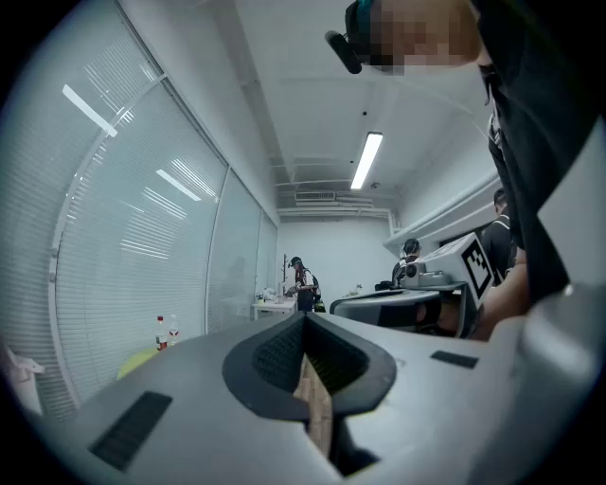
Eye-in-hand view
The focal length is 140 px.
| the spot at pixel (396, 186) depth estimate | 2.74 meters |
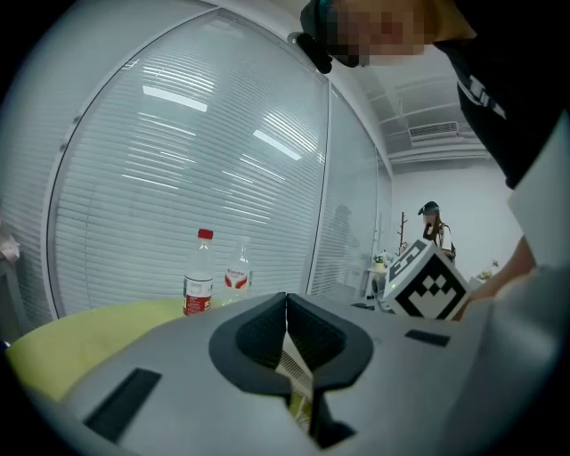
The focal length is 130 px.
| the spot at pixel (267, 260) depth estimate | 0.53 meters |
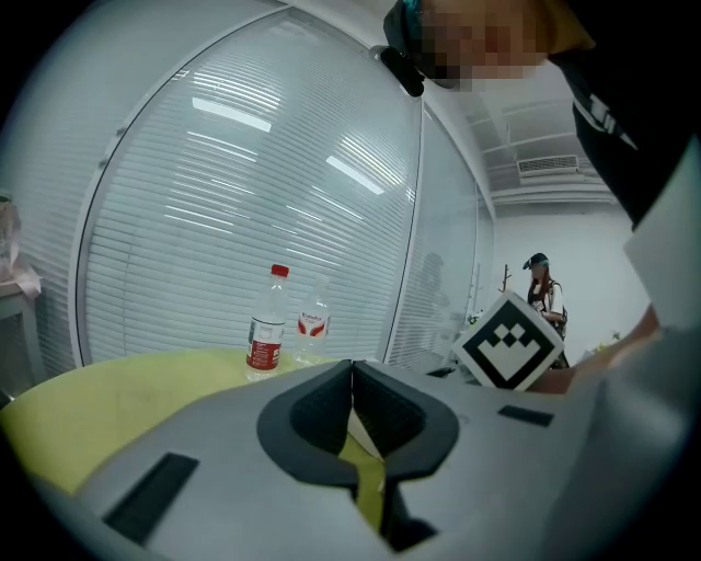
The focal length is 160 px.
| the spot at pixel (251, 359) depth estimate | 0.26 meters |
